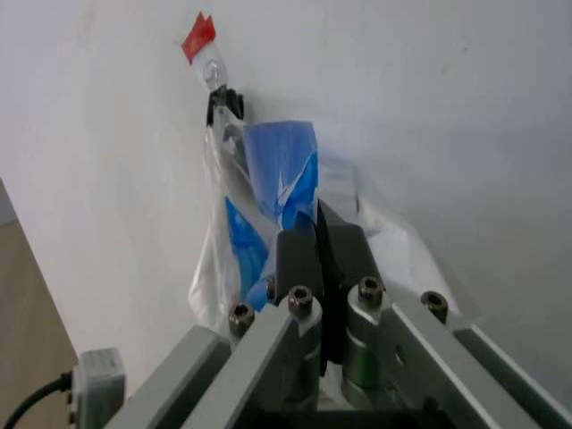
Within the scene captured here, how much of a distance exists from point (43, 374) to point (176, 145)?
2.052 meters

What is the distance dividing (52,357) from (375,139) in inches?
91.26

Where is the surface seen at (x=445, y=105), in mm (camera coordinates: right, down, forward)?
(146, -76, 256)

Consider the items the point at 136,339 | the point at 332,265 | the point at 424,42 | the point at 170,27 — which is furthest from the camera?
the point at 136,339

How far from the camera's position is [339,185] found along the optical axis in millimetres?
311

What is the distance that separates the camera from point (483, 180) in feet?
0.825

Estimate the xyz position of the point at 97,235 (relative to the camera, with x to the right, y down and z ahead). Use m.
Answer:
(-0.399, 0.027, 0.623)

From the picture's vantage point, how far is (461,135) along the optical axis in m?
0.254

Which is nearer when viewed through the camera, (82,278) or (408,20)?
(408,20)

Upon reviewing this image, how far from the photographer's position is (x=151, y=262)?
538 millimetres

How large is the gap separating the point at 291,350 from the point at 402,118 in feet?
0.814

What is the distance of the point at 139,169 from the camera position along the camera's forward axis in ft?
1.644

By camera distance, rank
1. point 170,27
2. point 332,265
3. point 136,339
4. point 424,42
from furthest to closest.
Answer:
point 136,339 → point 170,27 → point 424,42 → point 332,265

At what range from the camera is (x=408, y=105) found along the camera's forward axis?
271mm

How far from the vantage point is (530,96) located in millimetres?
225

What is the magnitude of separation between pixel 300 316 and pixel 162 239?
0.473 meters

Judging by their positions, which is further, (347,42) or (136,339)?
(136,339)

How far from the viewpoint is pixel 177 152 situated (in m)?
0.446

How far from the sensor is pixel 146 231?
528 mm

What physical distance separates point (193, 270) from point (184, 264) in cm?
2.2

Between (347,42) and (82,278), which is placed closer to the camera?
(347,42)

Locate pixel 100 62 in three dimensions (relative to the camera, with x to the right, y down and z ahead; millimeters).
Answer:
(-314, -203, 495)
